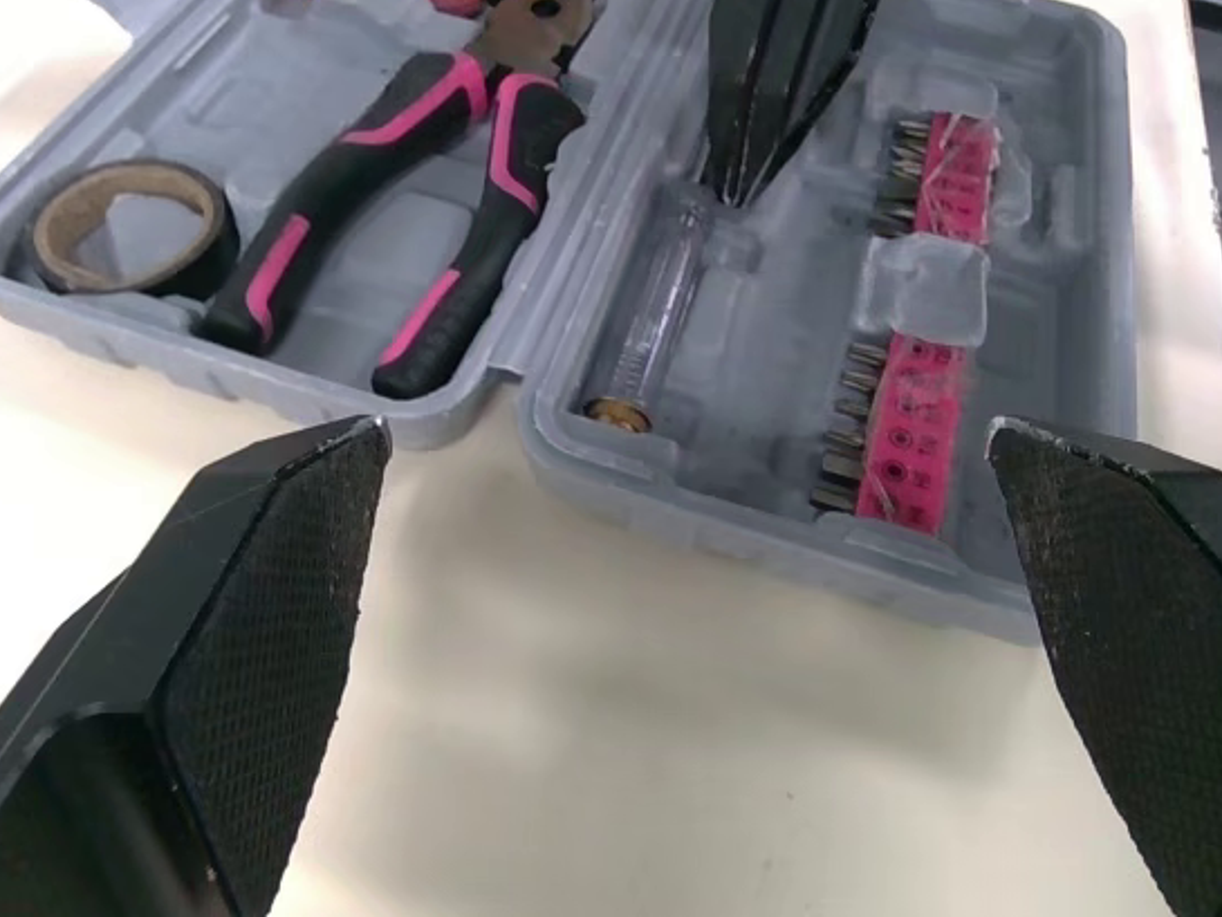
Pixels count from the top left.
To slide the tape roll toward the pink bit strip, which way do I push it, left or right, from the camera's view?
Right
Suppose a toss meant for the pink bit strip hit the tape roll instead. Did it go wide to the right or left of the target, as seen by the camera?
Left
